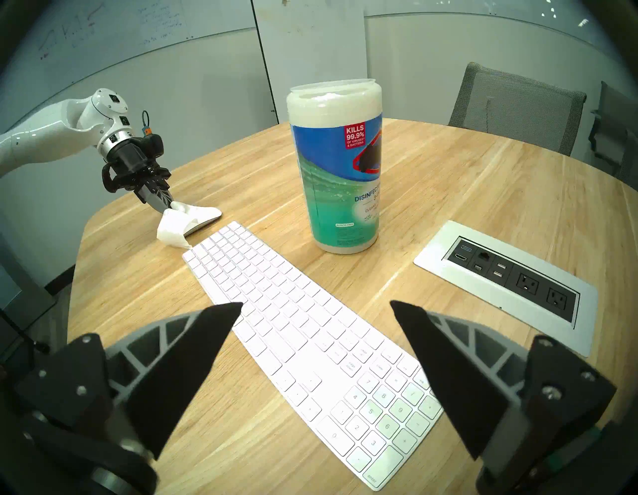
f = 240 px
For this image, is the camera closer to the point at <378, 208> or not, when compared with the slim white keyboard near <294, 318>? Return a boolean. false
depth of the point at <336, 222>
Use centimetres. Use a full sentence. From the lens, the point at <336, 222> is about 31.6 cm away.
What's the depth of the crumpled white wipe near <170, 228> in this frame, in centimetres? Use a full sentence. The estimated depth of the crumpled white wipe near <170, 228> from the camera is 41.7 cm.
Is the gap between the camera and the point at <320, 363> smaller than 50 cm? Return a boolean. true
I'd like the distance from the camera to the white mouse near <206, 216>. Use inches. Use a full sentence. Looking through the camera, the white mouse near <206, 216> is about 18.4 in away.
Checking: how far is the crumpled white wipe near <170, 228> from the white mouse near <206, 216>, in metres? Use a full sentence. Measured in 3D, the distance from the crumpled white wipe near <170, 228> to the white mouse near <206, 216> is 0.073 m.
